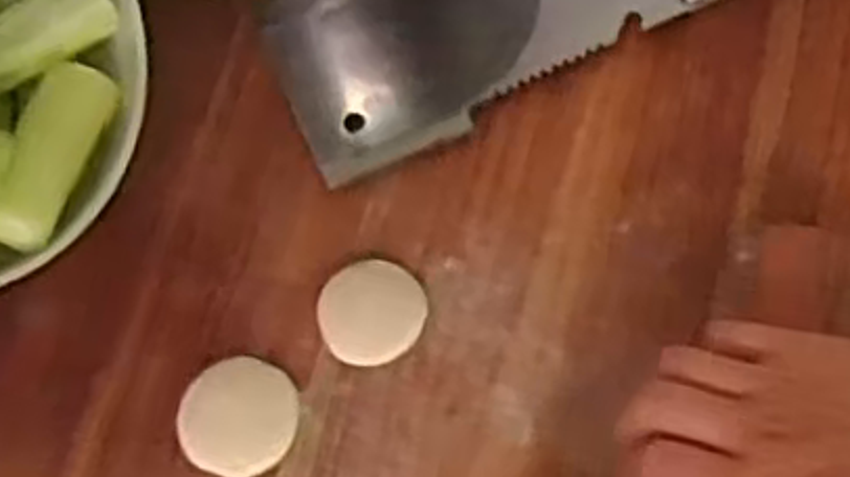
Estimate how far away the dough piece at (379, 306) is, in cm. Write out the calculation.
Endpoints: (315, 312), (429, 312)
Real span ~ 4.6 cm
Span in the image = 429 - 315 = 114 px
Focal length ~ 1300 px
Distance from the camera = focal length * real span / span in the image = 1300 * 4.6 / 114 = 52.5 cm
